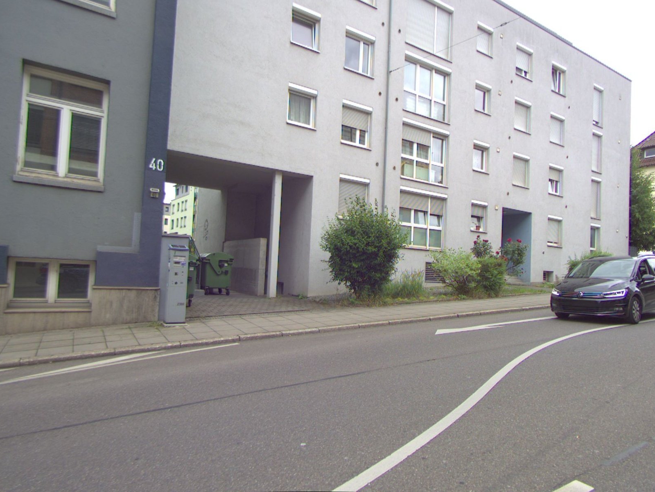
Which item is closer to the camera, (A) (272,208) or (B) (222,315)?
(B) (222,315)

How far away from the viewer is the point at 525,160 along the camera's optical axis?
70.9ft

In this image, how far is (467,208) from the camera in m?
19.0

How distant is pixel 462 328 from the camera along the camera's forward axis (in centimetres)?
885

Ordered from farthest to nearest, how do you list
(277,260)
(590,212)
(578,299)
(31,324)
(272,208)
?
(590,212) > (277,260) > (272,208) > (578,299) > (31,324)

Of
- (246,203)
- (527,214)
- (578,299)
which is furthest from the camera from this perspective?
(527,214)

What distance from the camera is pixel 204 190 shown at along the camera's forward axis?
21217mm

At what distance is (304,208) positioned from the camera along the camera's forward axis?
576 inches

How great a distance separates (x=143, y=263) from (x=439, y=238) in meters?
13.0

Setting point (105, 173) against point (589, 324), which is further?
point (589, 324)

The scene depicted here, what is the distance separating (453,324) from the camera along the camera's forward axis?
9541 mm

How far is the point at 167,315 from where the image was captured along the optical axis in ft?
28.6

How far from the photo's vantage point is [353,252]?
40.6 ft

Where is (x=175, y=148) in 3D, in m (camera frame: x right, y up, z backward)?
(-4.58, 2.81, -11.96)

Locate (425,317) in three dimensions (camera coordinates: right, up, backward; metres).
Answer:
(2.58, -1.80, -10.67)

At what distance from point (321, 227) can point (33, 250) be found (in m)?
8.81

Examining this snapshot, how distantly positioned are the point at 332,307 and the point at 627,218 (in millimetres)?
26638

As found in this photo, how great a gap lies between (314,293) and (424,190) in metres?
6.91

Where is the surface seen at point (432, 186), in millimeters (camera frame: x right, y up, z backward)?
(4571, 2491, -17732)

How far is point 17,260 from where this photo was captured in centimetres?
804

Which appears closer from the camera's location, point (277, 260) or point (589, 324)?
point (589, 324)

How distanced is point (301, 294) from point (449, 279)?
19.0 feet

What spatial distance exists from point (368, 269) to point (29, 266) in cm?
882
